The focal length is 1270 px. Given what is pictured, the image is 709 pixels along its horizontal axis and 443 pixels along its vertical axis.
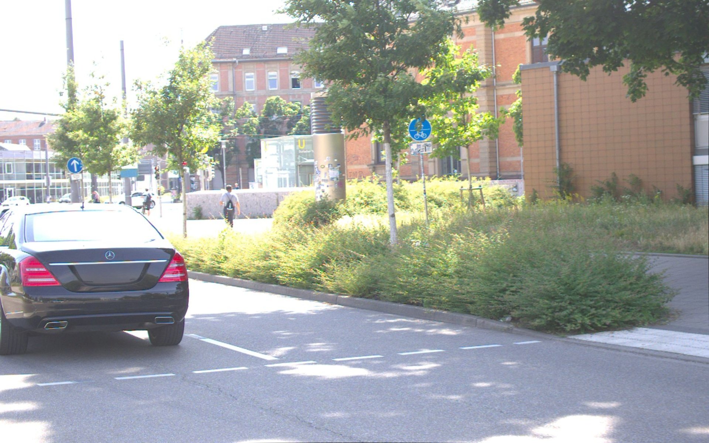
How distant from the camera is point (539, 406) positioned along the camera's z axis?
9012 mm

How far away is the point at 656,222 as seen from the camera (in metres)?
27.0

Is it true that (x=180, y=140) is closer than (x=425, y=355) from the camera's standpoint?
No

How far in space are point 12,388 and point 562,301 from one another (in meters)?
5.84

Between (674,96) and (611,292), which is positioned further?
(674,96)

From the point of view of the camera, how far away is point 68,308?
451 inches

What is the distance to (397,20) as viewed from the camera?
17926mm

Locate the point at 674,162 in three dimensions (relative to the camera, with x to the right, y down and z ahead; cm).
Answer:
(950, -159, 3734)

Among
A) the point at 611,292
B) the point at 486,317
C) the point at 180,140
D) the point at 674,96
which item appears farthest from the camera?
the point at 674,96

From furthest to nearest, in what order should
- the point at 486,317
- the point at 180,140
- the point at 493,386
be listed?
the point at 180,140 > the point at 486,317 > the point at 493,386

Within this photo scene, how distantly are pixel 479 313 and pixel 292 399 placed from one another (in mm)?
5721

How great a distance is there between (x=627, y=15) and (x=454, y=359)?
13.1 m

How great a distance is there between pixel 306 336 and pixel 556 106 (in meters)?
27.8

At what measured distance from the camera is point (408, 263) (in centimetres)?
1671

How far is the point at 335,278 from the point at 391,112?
2825 millimetres

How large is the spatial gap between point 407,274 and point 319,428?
8249mm

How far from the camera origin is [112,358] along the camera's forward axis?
12255 mm

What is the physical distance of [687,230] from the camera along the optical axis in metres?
24.2

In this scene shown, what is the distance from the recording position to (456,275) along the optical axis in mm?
15784

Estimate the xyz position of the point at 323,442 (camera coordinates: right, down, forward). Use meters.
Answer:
(-0.18, 1.40, 7.90)

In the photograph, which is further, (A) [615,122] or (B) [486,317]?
(A) [615,122]

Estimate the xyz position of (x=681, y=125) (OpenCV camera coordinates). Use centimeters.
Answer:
(966, -267, 3705)

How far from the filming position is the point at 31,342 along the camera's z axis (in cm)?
1203
